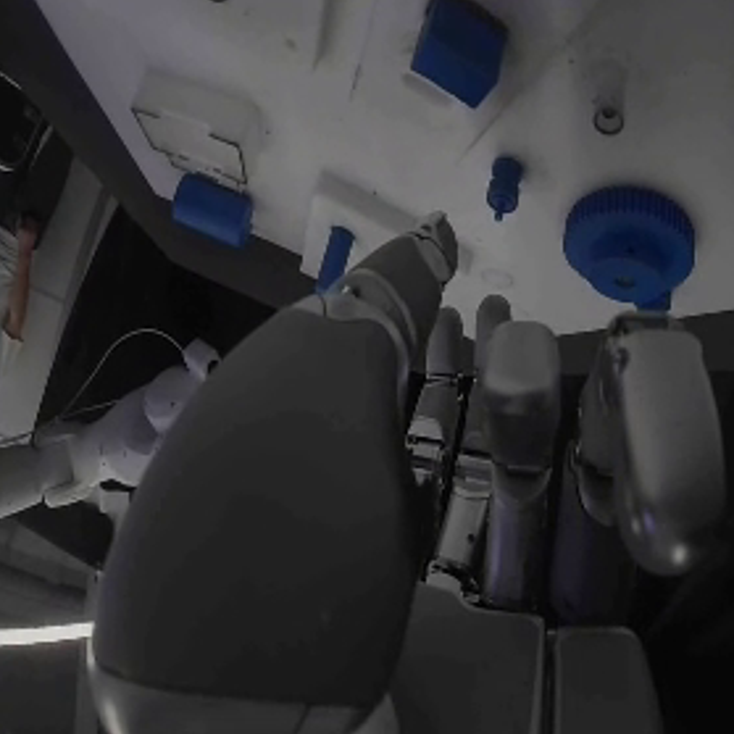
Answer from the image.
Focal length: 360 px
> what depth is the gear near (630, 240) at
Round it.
0.12 m.
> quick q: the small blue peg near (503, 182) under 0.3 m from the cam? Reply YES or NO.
YES.
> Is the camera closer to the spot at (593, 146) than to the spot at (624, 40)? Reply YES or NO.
NO.
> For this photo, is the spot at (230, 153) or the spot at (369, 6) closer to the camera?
The spot at (369, 6).
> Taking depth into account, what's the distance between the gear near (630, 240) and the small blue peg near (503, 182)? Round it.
0.06 m.
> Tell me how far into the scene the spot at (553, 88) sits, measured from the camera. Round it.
0.10 m.
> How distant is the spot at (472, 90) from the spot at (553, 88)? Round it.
0.04 m.
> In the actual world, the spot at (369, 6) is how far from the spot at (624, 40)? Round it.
0.08 m.
